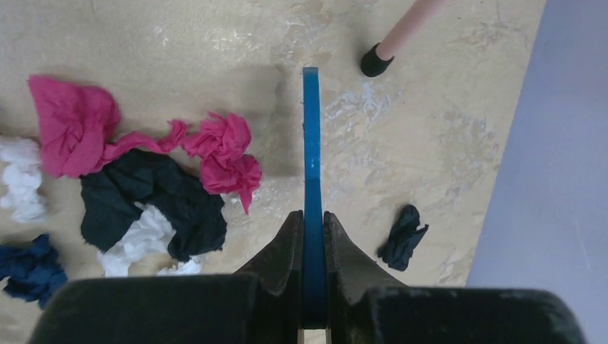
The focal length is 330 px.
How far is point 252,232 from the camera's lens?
0.271 m

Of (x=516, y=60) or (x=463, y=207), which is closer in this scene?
(x=516, y=60)

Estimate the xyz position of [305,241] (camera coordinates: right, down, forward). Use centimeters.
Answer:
(0.1, 2.4, 11.5)

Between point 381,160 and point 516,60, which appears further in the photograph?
point 516,60

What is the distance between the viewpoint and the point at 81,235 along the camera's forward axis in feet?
0.695

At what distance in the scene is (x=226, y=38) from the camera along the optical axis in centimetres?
21.4

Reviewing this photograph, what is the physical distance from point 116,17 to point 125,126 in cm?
6.0

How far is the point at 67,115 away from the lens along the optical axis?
0.590 ft

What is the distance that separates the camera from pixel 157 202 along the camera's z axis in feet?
0.676

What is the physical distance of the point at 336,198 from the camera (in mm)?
299

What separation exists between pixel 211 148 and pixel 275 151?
0.189ft

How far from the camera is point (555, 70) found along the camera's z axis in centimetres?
35.1

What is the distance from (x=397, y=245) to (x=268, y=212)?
149mm

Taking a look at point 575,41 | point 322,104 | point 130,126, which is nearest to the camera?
point 130,126

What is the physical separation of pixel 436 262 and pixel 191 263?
0.305 meters

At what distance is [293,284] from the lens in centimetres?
8.1

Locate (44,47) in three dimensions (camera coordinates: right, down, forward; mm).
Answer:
(-134, -64, 176)

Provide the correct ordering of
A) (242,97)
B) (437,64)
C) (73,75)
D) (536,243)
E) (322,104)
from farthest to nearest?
1. (536,243)
2. (437,64)
3. (322,104)
4. (242,97)
5. (73,75)

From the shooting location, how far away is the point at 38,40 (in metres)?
0.175

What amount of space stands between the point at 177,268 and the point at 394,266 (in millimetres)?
213

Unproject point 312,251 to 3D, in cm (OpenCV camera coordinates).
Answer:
(0.3, 2.7, 11.1)

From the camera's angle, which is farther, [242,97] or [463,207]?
[463,207]

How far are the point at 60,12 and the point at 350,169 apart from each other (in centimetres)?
22.0
